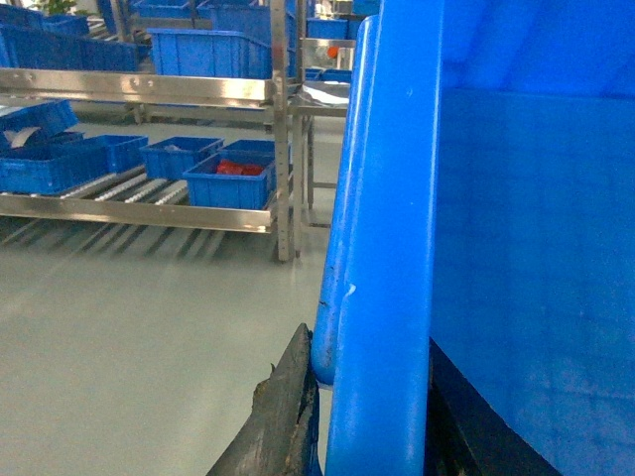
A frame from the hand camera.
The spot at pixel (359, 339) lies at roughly 6.9 centimetres from the camera.
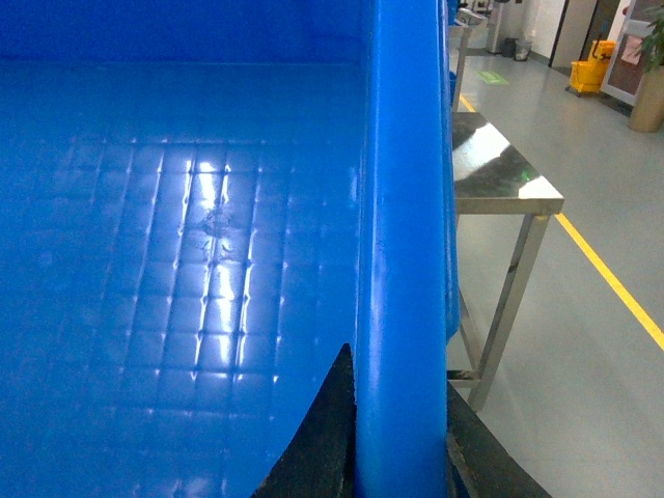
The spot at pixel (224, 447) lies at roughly 21.4 centimetres from the camera.
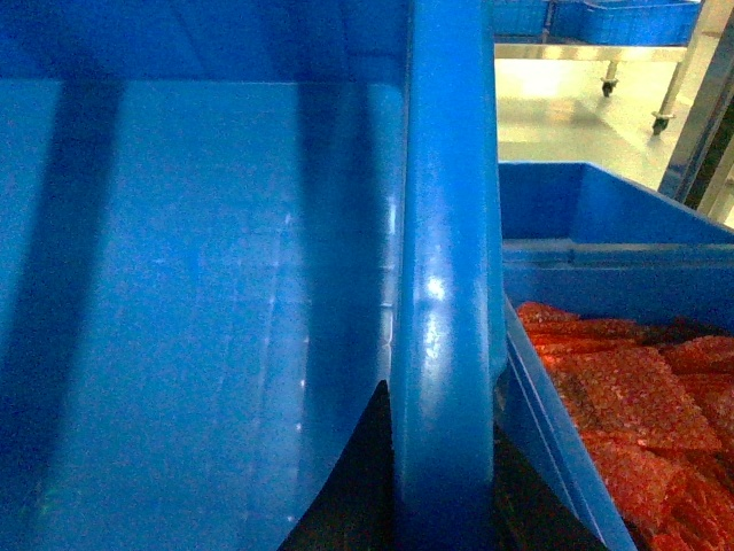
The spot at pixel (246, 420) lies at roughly 22.3 centimetres from the camera.
